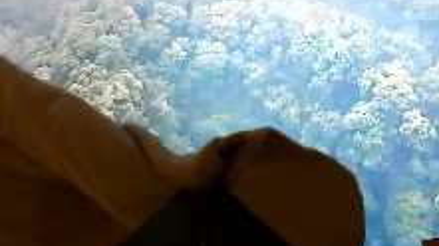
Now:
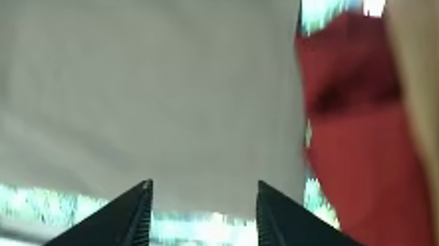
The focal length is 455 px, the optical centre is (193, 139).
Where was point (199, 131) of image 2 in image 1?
out of view
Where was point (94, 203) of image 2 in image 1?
out of view
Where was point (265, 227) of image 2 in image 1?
on the gripper
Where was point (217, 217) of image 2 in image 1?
out of view
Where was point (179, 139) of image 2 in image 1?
out of view
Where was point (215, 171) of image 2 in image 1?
out of view
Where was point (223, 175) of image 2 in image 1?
out of view
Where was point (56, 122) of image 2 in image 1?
out of view
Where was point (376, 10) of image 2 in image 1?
out of view
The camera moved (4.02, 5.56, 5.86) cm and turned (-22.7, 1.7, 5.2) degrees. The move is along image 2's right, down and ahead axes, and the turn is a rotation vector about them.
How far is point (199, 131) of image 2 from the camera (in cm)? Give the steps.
Same point in image 1: out of view, so can't triangulate
Depth ≈ 35.8 cm
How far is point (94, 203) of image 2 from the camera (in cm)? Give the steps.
Same point in image 1: out of view, so can't triangulate
Depth ≈ 40.7 cm
